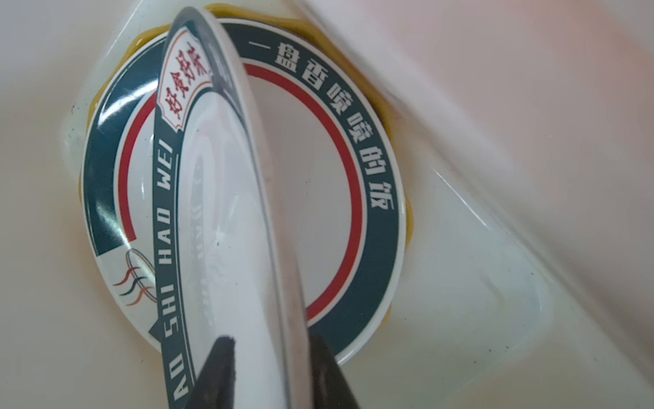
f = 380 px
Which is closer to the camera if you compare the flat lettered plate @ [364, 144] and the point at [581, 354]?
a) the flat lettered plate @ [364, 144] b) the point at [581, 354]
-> a
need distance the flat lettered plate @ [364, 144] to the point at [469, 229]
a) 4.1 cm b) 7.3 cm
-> b
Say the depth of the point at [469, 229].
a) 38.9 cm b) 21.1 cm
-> b
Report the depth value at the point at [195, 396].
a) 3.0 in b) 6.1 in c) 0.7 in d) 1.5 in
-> a
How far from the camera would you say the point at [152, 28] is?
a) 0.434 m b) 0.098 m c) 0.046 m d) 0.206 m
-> d
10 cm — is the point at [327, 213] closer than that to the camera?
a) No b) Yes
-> a
